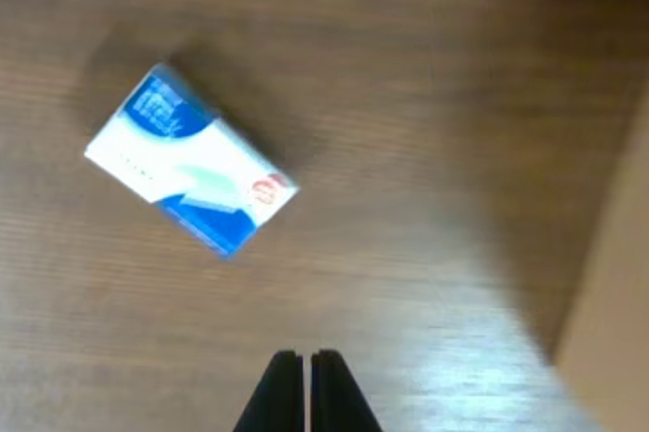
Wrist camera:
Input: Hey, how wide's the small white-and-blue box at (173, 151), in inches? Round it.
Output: 1 in.
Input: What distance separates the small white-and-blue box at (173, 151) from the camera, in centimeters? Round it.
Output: 16 cm.
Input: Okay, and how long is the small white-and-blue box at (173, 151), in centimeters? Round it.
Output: 5 cm.
